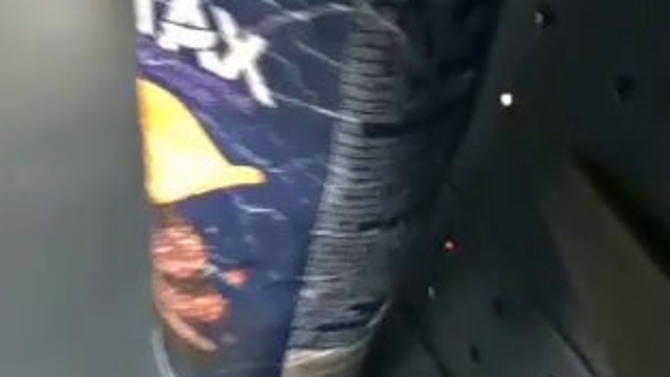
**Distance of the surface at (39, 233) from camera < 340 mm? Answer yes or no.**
yes

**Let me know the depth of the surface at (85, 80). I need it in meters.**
0.316 m

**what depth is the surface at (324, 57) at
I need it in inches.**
4.2 in

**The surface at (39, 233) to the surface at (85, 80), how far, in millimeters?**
90 mm

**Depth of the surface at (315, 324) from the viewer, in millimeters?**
161 mm

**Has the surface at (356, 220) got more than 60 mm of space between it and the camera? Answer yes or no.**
yes

